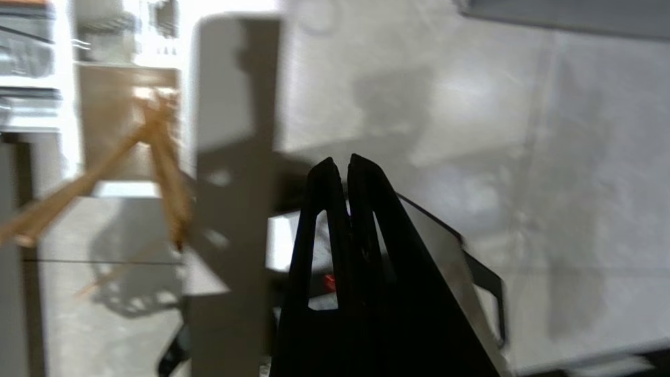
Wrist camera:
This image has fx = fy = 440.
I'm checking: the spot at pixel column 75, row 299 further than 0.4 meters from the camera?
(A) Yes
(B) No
(A)
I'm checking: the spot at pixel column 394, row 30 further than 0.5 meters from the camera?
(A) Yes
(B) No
(A)
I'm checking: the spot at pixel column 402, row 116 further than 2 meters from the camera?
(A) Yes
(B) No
(B)
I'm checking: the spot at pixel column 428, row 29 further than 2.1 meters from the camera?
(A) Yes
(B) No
(B)
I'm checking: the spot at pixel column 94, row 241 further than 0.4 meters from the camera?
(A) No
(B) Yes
(B)
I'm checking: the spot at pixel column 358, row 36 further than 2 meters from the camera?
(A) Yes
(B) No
(B)
